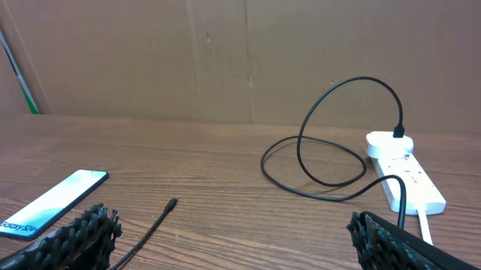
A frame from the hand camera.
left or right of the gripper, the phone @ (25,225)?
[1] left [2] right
1
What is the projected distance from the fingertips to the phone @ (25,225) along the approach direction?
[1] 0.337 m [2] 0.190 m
2
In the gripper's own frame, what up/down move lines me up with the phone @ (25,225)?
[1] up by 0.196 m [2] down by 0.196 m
2
